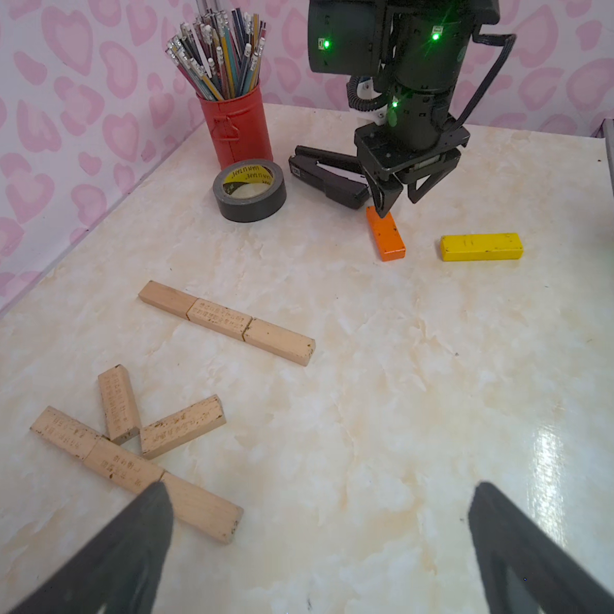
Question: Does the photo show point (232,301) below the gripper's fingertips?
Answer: No.

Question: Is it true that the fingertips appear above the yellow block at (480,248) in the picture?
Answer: No.

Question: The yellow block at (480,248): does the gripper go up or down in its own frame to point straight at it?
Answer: Down.

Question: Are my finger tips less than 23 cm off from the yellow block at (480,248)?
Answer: No.

